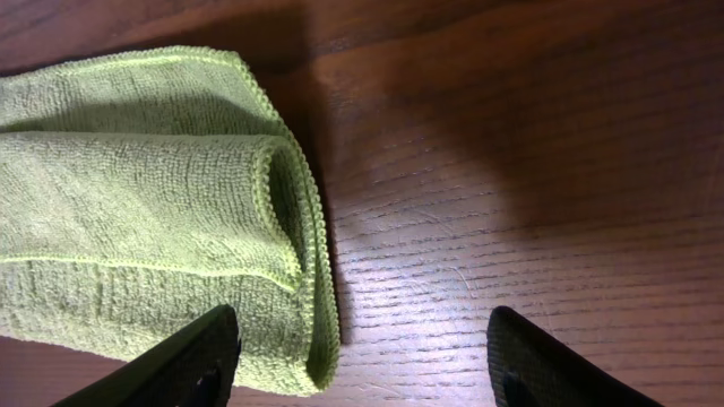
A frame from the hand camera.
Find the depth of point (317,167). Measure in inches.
Around 5.0 inches.
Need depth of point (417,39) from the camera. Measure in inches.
Around 4.1 inches.
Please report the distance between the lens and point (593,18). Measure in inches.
Around 3.6 inches.
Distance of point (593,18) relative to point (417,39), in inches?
Around 1.7 inches.
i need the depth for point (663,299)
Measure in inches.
Around 4.2 inches.
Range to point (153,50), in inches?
Around 4.8 inches.
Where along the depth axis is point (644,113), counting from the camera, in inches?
Around 3.7 inches.
